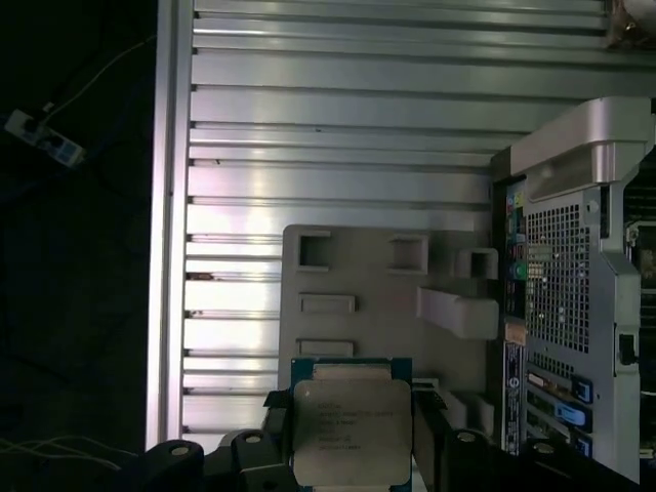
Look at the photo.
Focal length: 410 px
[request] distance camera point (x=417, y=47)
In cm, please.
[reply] 43.6 cm
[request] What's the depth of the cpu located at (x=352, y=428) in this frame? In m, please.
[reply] 0.139 m
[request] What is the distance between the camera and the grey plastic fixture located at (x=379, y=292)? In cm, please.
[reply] 42.0 cm
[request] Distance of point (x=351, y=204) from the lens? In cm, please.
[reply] 43.0 cm
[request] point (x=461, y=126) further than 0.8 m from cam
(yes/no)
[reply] no
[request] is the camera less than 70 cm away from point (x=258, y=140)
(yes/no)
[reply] yes
